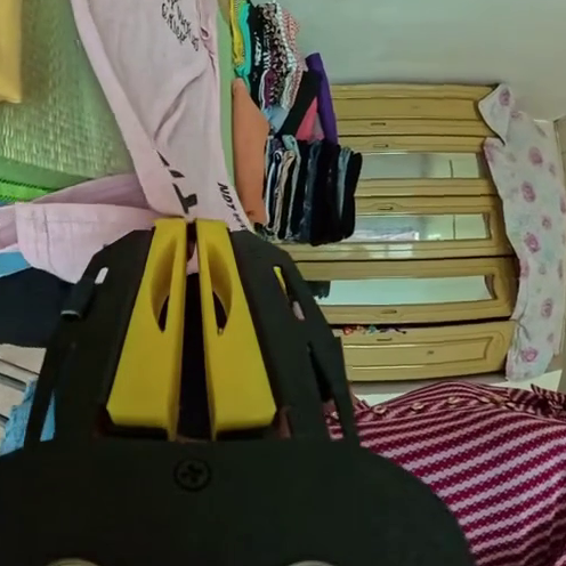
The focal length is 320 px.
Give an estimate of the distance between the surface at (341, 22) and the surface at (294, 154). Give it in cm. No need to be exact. About 62 cm, straight-line.
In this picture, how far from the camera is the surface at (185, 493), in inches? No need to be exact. I'd estimate 2 in.
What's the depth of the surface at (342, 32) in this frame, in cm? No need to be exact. Maybe 112 cm.
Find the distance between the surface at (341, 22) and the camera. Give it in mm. Depth: 1044 mm.
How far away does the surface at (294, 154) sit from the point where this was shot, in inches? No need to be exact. Its depth is about 45 in.
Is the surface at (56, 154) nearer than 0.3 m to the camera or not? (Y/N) Y
